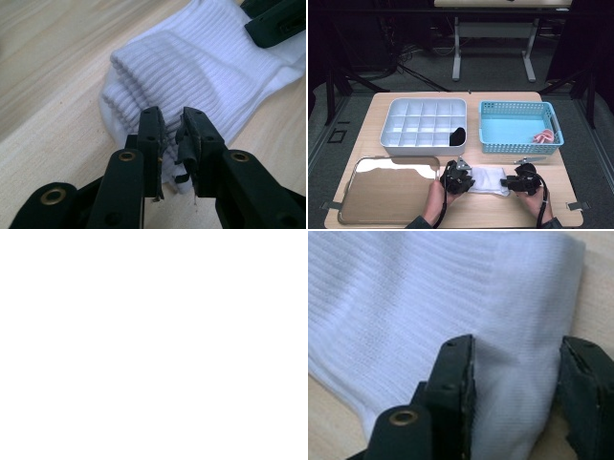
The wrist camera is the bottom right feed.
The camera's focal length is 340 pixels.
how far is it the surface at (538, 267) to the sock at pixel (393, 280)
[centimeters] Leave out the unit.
4.9
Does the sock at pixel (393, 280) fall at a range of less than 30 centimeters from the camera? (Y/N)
Y
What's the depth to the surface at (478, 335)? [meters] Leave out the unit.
0.094
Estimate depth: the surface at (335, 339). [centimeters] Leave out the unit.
11.9
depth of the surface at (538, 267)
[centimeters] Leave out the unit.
8.9
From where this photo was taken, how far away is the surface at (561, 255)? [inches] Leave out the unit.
3.5
